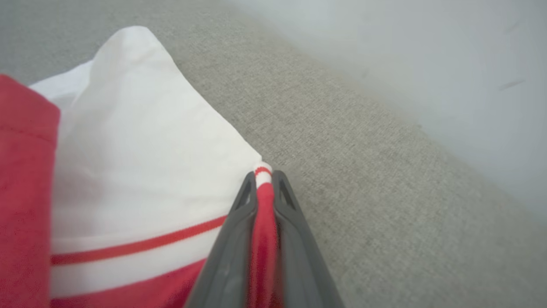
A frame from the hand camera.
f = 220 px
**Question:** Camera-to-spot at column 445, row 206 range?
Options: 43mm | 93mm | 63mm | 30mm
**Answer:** 93mm

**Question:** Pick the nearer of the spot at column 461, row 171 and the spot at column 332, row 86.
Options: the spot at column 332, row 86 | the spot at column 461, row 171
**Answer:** the spot at column 461, row 171

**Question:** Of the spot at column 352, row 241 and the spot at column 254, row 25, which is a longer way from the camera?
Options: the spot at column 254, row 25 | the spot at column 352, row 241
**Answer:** the spot at column 254, row 25

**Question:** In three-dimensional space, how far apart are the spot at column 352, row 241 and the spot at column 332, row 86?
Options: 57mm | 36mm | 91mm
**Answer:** 91mm

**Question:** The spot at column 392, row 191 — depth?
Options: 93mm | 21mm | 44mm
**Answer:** 93mm

